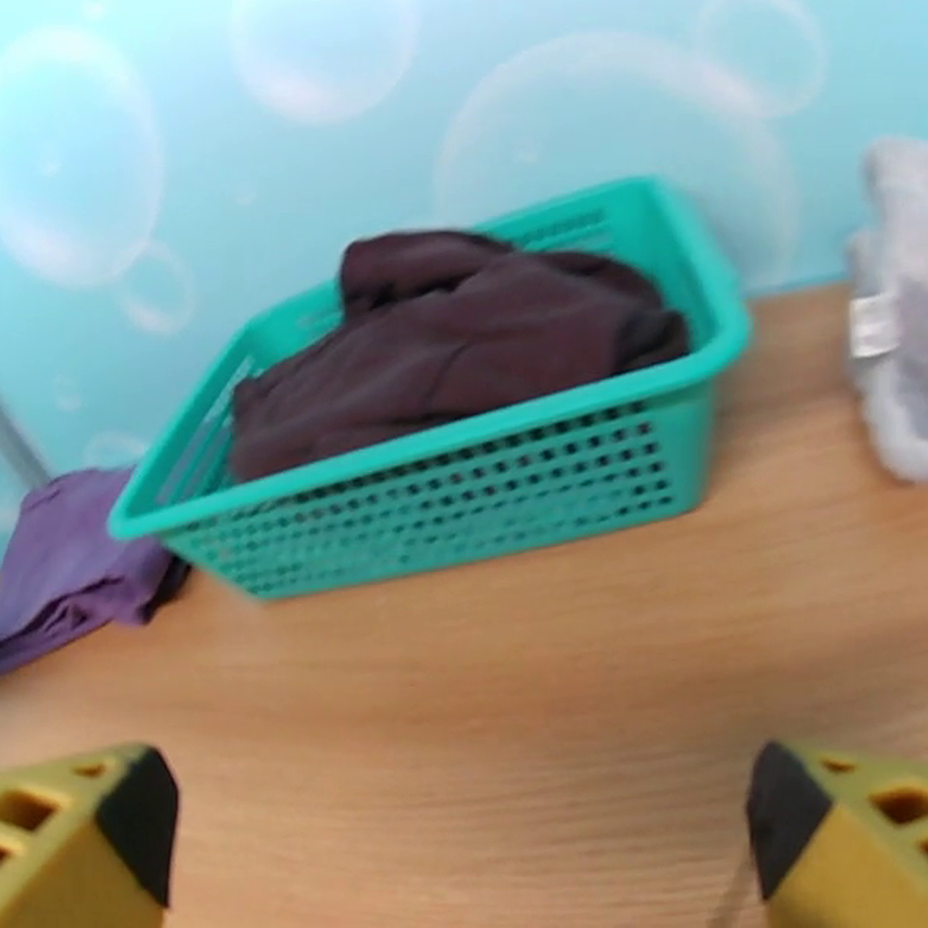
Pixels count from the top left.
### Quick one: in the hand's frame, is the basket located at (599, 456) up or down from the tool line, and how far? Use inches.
Shift 1.6 in down.

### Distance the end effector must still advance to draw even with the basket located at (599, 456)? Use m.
That'd be 0.192 m.

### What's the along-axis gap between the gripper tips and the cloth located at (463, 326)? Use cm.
Close to 25.3 cm.

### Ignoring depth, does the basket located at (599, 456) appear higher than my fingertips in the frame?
Yes.

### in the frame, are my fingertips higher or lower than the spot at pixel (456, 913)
In the frame, the fingertips appear higher than the spot at pixel (456, 913).

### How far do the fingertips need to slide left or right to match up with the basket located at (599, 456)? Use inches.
About 2.2 in right.

